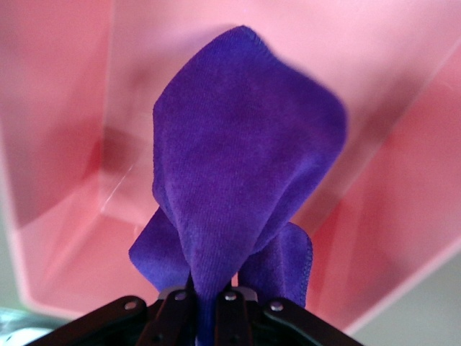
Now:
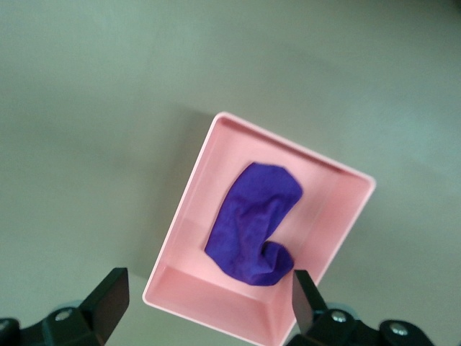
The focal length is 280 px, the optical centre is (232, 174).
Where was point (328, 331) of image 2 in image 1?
on the gripper
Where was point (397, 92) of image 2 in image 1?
out of view
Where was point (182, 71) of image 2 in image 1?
out of view
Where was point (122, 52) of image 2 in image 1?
out of view
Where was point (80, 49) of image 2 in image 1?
out of view
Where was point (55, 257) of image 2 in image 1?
out of view
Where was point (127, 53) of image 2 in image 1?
out of view
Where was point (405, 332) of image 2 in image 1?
on the gripper
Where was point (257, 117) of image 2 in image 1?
out of view
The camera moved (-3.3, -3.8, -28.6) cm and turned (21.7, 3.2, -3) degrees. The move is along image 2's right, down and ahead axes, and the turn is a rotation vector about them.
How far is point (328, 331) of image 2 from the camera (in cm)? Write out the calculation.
In image 1: it moves with the camera, so can't triangulate
Estimated depth ≈ 9.6 cm
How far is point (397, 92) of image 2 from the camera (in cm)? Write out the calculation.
In image 1: out of view, so can't triangulate
Estimated depth ≈ 45.1 cm
